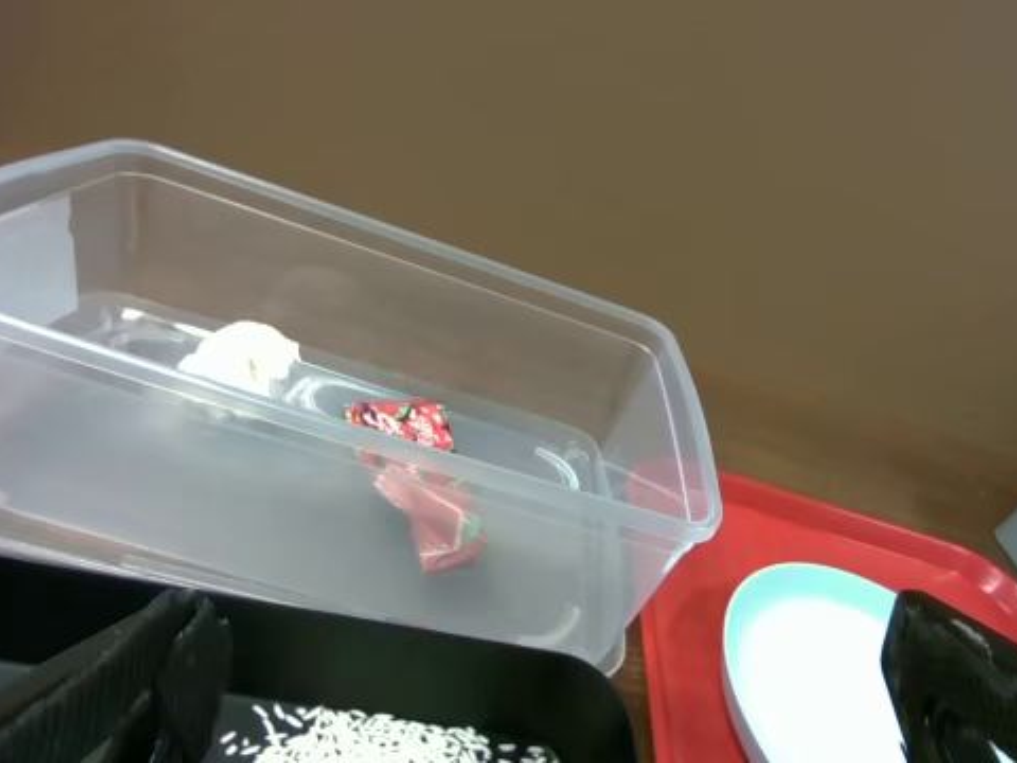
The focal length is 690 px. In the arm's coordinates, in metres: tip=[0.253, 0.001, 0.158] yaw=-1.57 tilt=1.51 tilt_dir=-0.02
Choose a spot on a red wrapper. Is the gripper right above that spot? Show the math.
Red wrapper: pixel (424, 494)
Going straight down, the gripper lands: below the image
Offset right in the image ~ -0.017 m
Offset up in the image ~ 0.122 m
Image right, in the arm's axes = (cos(yaw), sin(yaw)) = (cos(-1.57), sin(-1.57)) = (0.001, -1.000)
Image up, in the arm's axes = (-sin(yaw), cos(yaw)) = (1.000, 0.001)
Move = offset right * image right + offset up * image up = -0.017 * (0.001, -1.000) + 0.122 * (1.000, 0.001) = (0.122, 0.017) m
Goal = tip + move = (0.253, 0.001) + (0.122, 0.017) = (0.375, 0.018) m
Length of the move = sqrt(0.122**2 + 0.017**2) = 0.123 m
Lined up (within 0.02 m)? 0.123 >= 0.02, so no
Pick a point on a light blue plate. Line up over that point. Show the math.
Light blue plate: pixel (806, 617)
Going straight down, the gripper lands: below the image
Offset right in the image ~ 0.204 m
Offset up in the image ~ 0.198 m
Image right, in the arm's axes = (cos(yaw), sin(yaw)) = (cos(-1.57), sin(-1.57)) = (0.001, -1.000)
Image up, in the arm's axes = (-sin(yaw), cos(yaw)) = (1.000, 0.001)
Move = offset right * image right + offset up * image up = 0.204 * (0.001, -1.000) + 0.198 * (1.000, 0.001) = (0.198, -0.204) m
Goal = tip + move = (0.253, 0.001) + (0.198, -0.204) = (0.451, -0.203) m
Length of the move = sqrt(0.198**2 + (-0.204)**2) = 0.284 m
Lined up before the move (within 0.02 m)? 0.284 >= 0.02, so no
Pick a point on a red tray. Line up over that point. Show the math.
Red tray: pixel (778, 528)
Going straight down, the gripper lands: below the image
Offset right in the image ~ 0.213 m
Offset up in the image ~ 0.276 m
Image right, in the arm's axes = (cos(yaw), sin(yaw)) = (cos(-1.57), sin(-1.57)) = (0.001, -1.000)
Image up, in the arm's axes = (-sin(yaw), cos(yaw)) = (1.000, 0.001)
Move = offset right * image right + offset up * image up = 0.213 * (0.001, -1.000) + 0.276 * (1.000, 0.001) = (0.276, -0.213) m
Goal = tip + move = (0.253, 0.001) + (0.276, -0.213) = (0.529, -0.212) m
Length of the move = sqrt(0.276**2 + (-0.213)**2) = 0.349 m
Lined up before the move (within 0.02 m)? 0.349 >= 0.02, so no
